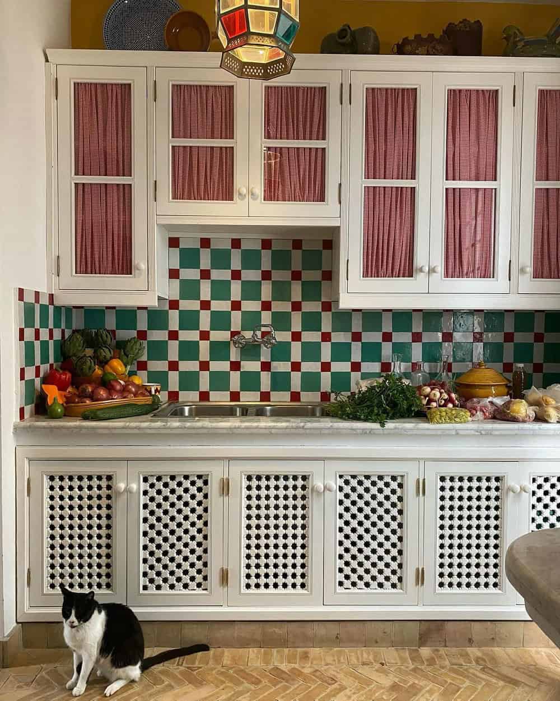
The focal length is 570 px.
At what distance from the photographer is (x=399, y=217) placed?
265 cm

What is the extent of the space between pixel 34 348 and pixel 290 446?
1.19m

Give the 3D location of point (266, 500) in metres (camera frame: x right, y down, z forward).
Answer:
(-0.06, 0.64, 2.44)

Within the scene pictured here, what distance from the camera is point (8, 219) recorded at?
7.43 ft

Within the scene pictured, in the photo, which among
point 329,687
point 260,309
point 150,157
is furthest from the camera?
point 260,309

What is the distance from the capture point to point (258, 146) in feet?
8.52

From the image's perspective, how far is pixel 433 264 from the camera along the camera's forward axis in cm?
265

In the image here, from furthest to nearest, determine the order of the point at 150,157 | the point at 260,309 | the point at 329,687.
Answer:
the point at 260,309
the point at 150,157
the point at 329,687

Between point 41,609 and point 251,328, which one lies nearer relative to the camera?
point 41,609

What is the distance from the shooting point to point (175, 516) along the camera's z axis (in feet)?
7.95

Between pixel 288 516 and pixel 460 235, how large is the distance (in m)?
1.49

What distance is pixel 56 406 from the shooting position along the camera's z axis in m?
2.45

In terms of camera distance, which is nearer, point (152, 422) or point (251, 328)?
point (152, 422)

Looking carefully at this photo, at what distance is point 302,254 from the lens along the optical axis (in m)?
3.04

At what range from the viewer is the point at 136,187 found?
260 cm

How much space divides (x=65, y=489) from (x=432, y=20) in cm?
291

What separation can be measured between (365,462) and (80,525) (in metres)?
1.23

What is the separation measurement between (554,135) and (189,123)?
5.47ft

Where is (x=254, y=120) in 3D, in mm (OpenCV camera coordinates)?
(-115, -1036, 2594)

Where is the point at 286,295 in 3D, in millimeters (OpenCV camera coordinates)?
(34, -294, 3061)

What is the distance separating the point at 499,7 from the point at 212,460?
2.72 meters

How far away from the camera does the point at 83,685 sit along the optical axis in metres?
2.10

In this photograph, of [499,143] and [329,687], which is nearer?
[329,687]
